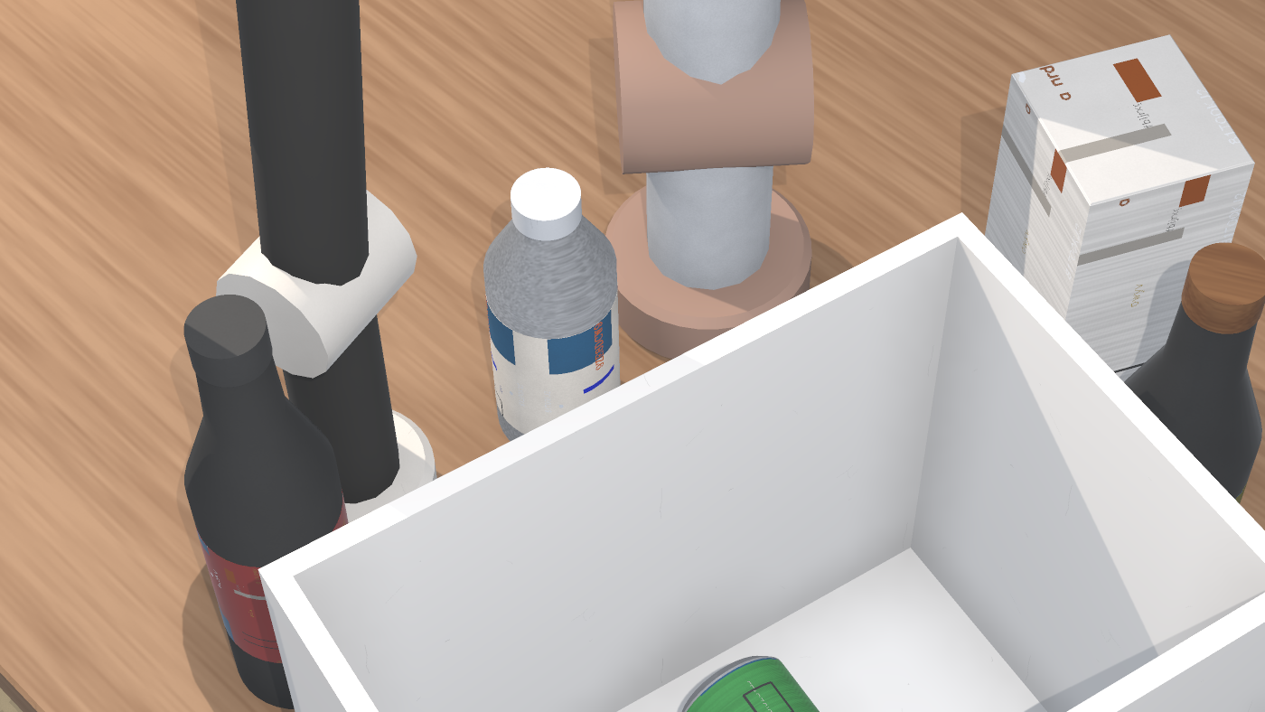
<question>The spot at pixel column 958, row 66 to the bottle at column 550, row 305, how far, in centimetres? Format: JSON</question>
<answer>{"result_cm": 34.6}</answer>
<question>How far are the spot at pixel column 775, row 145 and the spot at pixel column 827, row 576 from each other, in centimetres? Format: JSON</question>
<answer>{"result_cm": 19.1}</answer>
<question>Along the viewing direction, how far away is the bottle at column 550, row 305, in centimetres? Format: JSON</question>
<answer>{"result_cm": 100.5}</answer>
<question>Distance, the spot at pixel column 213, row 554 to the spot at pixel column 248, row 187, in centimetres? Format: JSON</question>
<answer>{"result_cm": 31.9}</answer>
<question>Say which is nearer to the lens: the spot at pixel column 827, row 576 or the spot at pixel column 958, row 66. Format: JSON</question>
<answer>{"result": "spot at pixel column 827, row 576"}</answer>
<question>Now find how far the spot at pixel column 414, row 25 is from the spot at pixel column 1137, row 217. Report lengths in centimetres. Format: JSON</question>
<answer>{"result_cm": 48.4}</answer>
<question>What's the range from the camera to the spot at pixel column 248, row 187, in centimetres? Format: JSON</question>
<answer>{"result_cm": 119.9}</answer>
